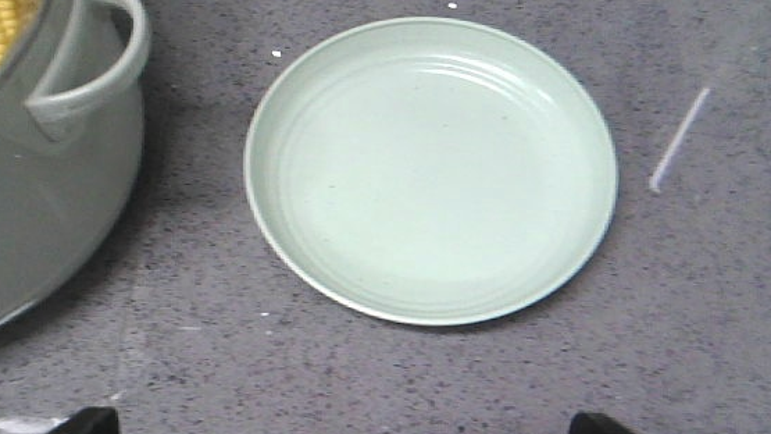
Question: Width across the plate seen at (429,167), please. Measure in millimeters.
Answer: Probably around 194 millimeters.

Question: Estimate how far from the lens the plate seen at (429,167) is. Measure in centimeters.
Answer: It's 39.1 centimeters away.

